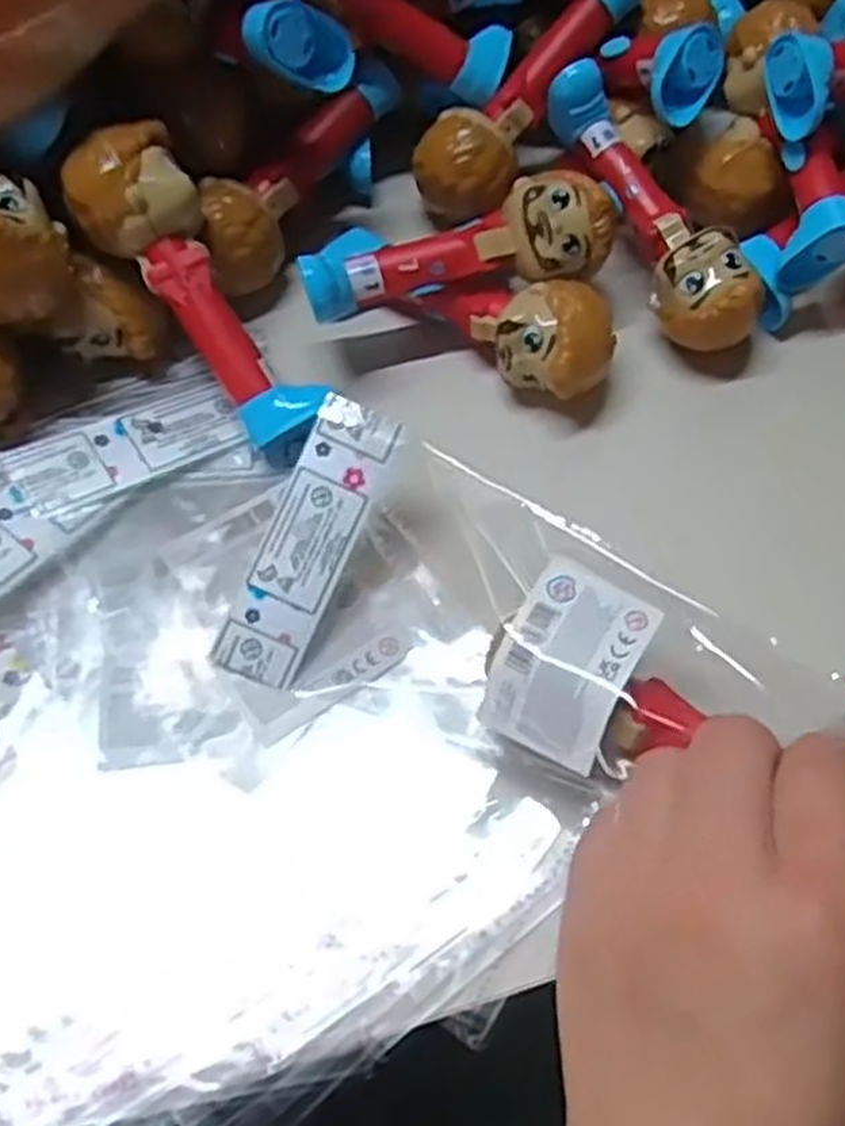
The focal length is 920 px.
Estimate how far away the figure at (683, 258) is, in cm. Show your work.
Opposite edges: (568, 65), (735, 346)
Real size ≈ 13.2 cm
Apparent size = √((735 − 568)² + (346 − 65)²) = 327 px
Depth = focal length × real size / apparent size = 920 × 13.2 / 327 = 37.1 cm
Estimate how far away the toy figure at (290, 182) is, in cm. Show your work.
Opposite edges: (203, 236), (400, 95)
Real size ≈ 10.2 cm
Apparent size = √((400 − 203)² + (236 − 95)²) = 242 px
Depth = focal length × real size / apparent size = 920 × 10.2 / 242 = 38.8 cm
